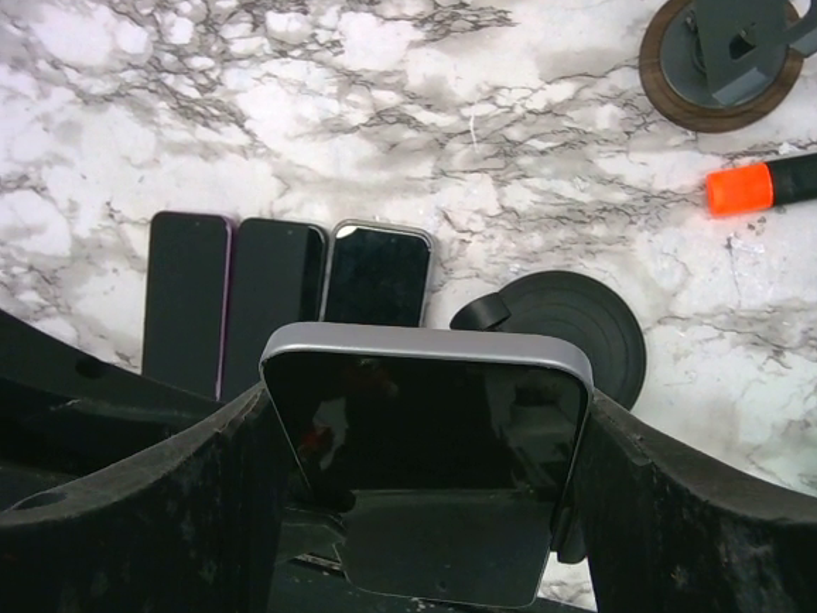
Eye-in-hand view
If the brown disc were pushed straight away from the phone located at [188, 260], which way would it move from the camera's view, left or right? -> Right.
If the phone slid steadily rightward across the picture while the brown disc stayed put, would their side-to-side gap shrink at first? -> Yes.
